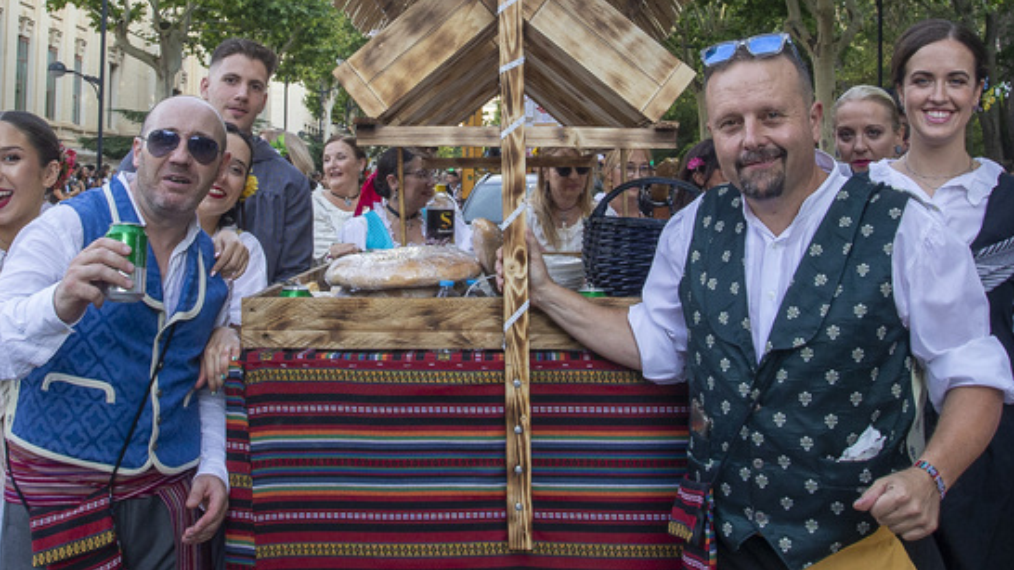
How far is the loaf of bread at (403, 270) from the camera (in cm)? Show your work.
Edge pixels: (324, 272), (478, 262)
True span ≈ 36.8 cm
Span in the image = √((478 − 324)² + (272 − 262)²) = 154 px
Focal length ≈ 1080 px
Distance = focal length × true span / span in the image = 1080 × 36.8 / 154 = 258.1 cm
